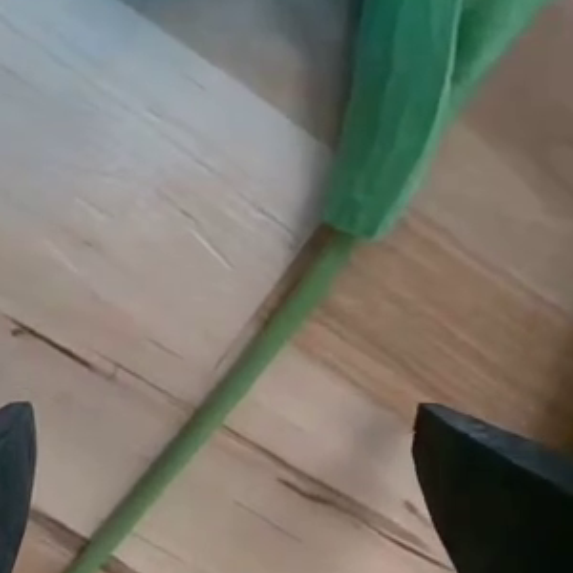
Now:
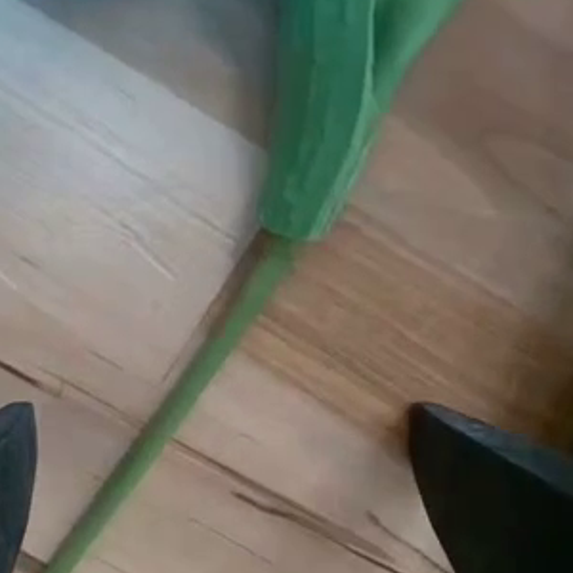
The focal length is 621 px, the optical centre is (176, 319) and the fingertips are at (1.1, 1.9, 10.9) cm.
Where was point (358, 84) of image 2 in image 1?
[435, 94]
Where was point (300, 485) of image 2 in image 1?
[343, 474]
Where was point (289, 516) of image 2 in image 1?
[331, 503]
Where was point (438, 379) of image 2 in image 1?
[484, 378]
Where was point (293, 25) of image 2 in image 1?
[373, 31]
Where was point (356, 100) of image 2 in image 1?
[432, 109]
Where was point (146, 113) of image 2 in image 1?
[216, 105]
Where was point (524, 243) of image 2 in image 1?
out of view
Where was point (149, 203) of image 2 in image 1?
[214, 194]
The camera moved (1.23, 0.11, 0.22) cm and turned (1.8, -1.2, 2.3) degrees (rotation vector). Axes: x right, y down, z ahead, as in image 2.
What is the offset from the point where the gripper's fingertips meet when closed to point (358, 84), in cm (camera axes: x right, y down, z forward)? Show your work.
In image 1: (435, 94)
Lens distortion: small
Corrected for the turn = (435, 94) rotated by (-1.8, 1.2, -2.3) degrees = (439, 104)
Disparity in x = 439 − 358 = 81 px
Pixels from centre = 439 − 176 = 263 px
Depth = (focal length × move right − pixels from centre × move ahead) ÷ disparity = (621 × 1.23 − 263 × 0.22) ÷ 81 = (763.83 − 57.86) ÷ 81 = 705.97 ÷ 81 = 8.7 cm
Right of the camera = (x − centre x) × depth ÷ focal length = (358 − 176) × 8.7 ÷ 621 = 2.5 cm
Down from the camera = (y − centre y) × depth ÷ focal length = (84 − 319) × 8.7 ÷ 621 = -3.3 cm
Offset = (right, down, depth) − fingertips = (2.5, -3.3, 8.7) − (1.1, 1.9, 10.9) = (1.4, -5.2, -2.2) cm
Is that point where the fingertips would close? no
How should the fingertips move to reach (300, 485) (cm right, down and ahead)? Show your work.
In image 1: (343, 474)
Lens distortion: small
Corrected for the turn = (343, 474) rotated by (-1.8, 1.2, -2.3) degrees = (365, 489)
Disparity in x = 365 − 300 = 65 px
Pixels from centre = 365 − 176 = 189 px
Depth = (focal length × move right − pixels from centre × move ahead) ÷ disparity = (621 × 1.23 − 189 × 0.22) ÷ 65 = (763.83 − 41.58) ÷ 65 = 722.25 ÷ 65 = 11.1 cm
Right of the camera = (x − centre x) × depth ÷ focal length = (300 − 176) × 11.1 ÷ 621 = 2.2 cm
Down from the camera = (y − centre y) × depth ÷ focal length = (485 − 319) × 11.1 ÷ 621 = 3.0 cm
Offset = (right, down, depth) − fingertips = (2.2, 3.0, 11.1) − (1.1, 1.9, 10.9) = (1.1, 1.1, 0.2) cm
Is that point where the fingertips would close? maybe
